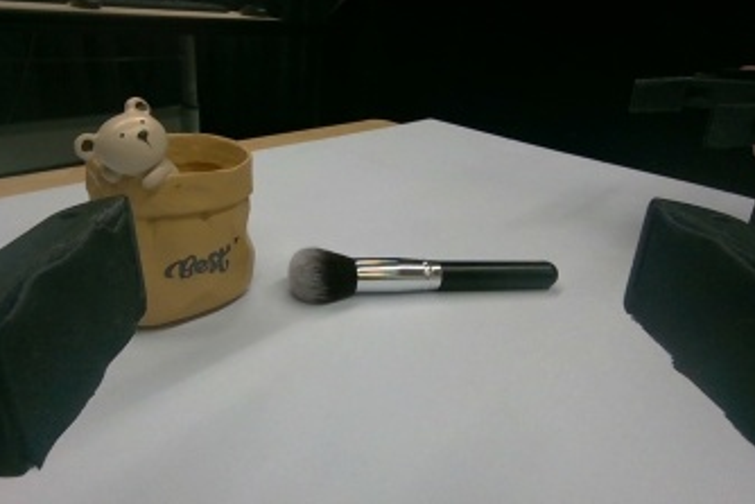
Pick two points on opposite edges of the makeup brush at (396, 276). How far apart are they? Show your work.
Real size ≈ 16.3 cm
Opposite edges: (290, 276), (557, 276)
Size in pixels = 557 - 290 = 267 px
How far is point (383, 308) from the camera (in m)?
0.274
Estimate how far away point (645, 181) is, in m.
0.545
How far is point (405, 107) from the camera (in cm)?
137.4
